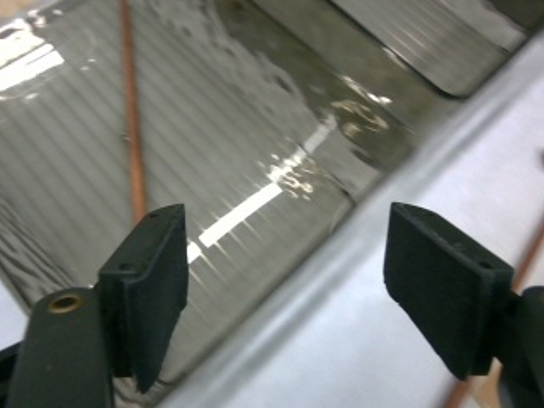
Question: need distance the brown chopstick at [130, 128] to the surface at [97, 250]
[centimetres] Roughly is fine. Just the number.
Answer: 8

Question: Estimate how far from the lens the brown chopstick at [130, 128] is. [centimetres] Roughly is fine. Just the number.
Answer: 23

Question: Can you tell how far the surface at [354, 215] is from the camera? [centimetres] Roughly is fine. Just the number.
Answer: 22

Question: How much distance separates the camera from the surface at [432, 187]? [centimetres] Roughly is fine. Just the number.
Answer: 24

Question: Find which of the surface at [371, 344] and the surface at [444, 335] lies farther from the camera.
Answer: surface at [371, 344]

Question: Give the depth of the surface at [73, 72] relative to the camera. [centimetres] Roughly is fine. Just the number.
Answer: 24

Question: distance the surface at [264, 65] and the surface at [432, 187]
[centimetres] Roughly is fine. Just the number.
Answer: 13

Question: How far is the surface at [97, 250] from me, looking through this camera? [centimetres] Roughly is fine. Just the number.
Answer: 20

